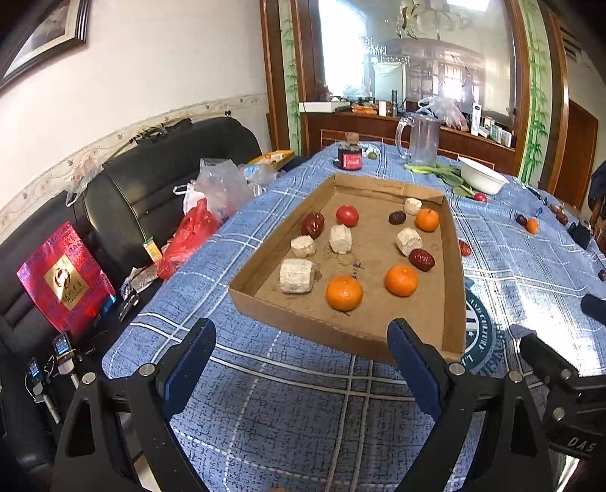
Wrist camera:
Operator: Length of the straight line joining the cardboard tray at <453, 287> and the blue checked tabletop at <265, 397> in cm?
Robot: 20.2 centimetres
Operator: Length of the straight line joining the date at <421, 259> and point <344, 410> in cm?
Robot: 18.1 centimetres
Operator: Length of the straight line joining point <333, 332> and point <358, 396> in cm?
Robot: 5.5 centimetres
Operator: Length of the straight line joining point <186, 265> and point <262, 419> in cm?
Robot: 20.8 centimetres
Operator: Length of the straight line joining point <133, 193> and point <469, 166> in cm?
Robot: 116.3 centimetres
